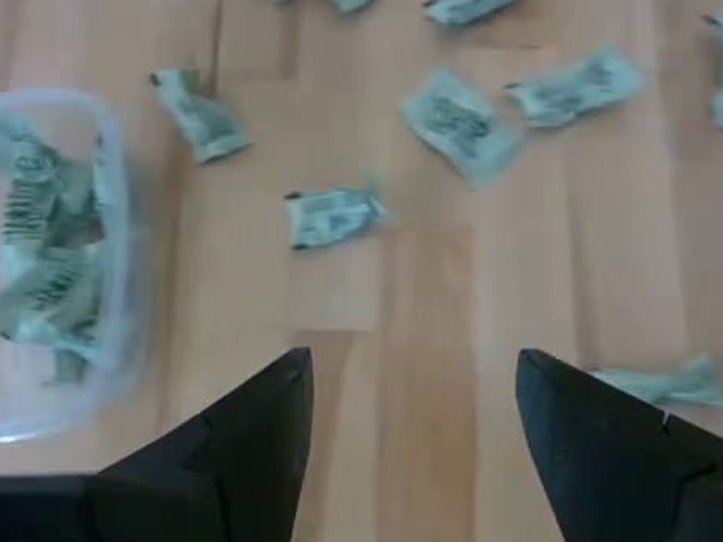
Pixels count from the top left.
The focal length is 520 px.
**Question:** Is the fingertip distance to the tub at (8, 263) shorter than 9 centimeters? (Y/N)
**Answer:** N

